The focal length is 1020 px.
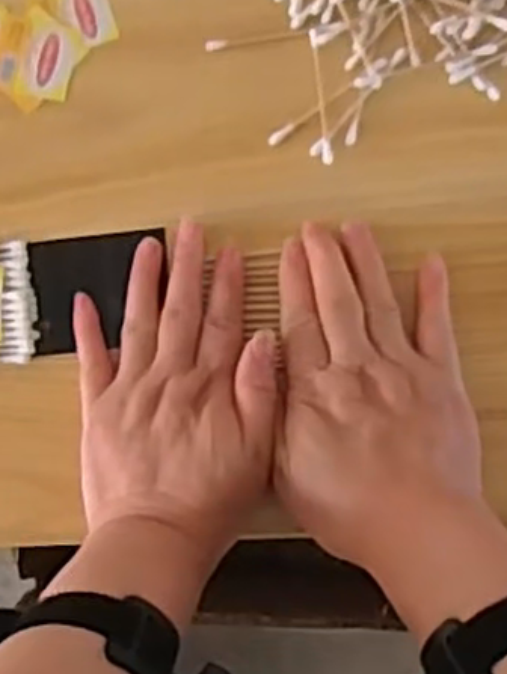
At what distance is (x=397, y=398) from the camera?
481mm

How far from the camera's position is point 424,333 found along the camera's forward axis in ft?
1.67

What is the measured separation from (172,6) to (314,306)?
0.602ft

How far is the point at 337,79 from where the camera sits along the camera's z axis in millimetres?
536

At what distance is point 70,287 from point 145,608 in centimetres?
18.5

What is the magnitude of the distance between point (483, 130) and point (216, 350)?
0.18 metres

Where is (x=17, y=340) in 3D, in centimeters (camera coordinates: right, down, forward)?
(-12.1, 0.2, 51.7)

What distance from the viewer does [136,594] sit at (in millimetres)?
413

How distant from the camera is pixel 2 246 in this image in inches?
20.73

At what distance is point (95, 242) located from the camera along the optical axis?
53.2 centimetres

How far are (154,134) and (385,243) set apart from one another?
134 mm

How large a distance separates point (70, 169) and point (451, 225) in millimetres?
200

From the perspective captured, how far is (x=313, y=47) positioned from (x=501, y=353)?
0.605 ft

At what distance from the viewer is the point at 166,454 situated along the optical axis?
47.7 cm

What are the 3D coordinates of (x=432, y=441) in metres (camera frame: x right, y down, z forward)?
(0.081, 0.048, 0.472)

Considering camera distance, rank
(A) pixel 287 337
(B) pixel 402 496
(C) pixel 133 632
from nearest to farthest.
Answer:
(C) pixel 133 632 → (B) pixel 402 496 → (A) pixel 287 337

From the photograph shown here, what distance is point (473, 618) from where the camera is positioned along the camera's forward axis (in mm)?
408

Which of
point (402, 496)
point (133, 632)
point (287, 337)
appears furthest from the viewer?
point (287, 337)

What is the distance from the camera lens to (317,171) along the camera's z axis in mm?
529

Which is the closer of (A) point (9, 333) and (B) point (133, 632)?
(B) point (133, 632)

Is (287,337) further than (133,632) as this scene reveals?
Yes

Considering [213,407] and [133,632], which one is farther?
[213,407]

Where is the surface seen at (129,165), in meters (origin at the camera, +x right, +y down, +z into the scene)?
(-0.066, -0.090, 0.537)
